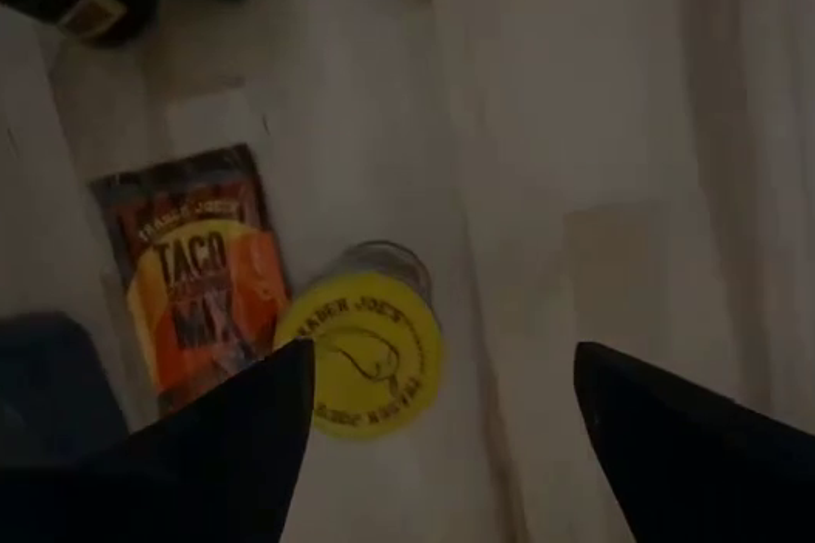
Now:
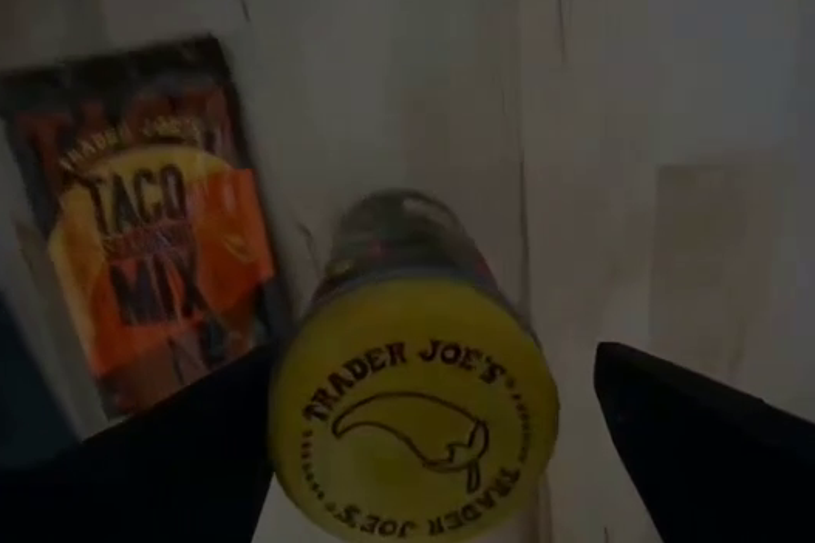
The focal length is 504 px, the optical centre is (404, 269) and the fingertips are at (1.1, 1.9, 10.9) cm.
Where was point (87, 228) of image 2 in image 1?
[156, 280]
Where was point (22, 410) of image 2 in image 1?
[100, 419]
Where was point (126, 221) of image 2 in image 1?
[183, 274]
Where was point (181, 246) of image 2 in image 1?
[222, 290]
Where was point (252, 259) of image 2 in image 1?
[272, 297]
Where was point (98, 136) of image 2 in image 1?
[166, 215]
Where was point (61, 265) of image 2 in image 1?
[135, 308]
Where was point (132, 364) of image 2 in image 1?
[183, 379]
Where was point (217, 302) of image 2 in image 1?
[246, 330]
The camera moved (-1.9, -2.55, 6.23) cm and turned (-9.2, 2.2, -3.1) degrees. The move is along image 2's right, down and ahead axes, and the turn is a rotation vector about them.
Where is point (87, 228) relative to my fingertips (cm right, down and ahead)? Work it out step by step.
Match in image 1: (156, 280)
Lens distortion: small
Without the rotation = (156, 280) rotated by (9.2, -2.2, 3.1) degrees = (130, 184)
Shift in y = 184 - 228 = -44 px
Pixels from centre = 184 - 269 = -85 px
Depth = (focal length * move down - pixels from centre * move ahead) / shift = (504 * (-2.55) - (-85) * 6.23) / (-44) = (-1285.2 - (-529.55)) / (-44) = -755.65 / (-44) = 17.2 cm
Right of the camera = (x - centre x) * depth / focal length = (87 - 404) * 17.2 / 504 = -10.8 cm
Down from the camera = (y - centre y) * depth / focal length = (228 - 269) * 17.2 / 504 = -1.4 cm
Offset = (right, down, depth) - fingertips = (-10.8, -1.4, 17.2) - (1.1, 1.9, 10.9) = (-11.9, -3.3, 6.3) cm
Would closing now pinch that exact spot? no
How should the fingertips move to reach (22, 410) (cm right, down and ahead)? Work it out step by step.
Match in image 1: (100, 419)
Lens distortion: small
Without the rotation = (100, 419) rotated by (9.2, -2.2, 3.1) degrees = (78, 320)
Shift in y = 320 - 410 = -90 px
Pixels from centre = 320 - 269 = 51 px
Depth = (focal length * move down - pixels from centre * move ahead) / shift = (504 * (-2.55) - 51 * 6.23) / (-90) = (-1285.2 - 317.73) / (-90) = -1602.93 / (-90) = 17.8 cm
Right of the camera: about -13.7 cm
Down from the camera: about 5.1 cm
Offset = (right, down, depth) - fingertips = (-13.7, 5.1, 17.8) - (1.1, 1.9, 10.9) = (-14.8, 3.2, 6.9) cm
Would closing now pinch that exact spot? no
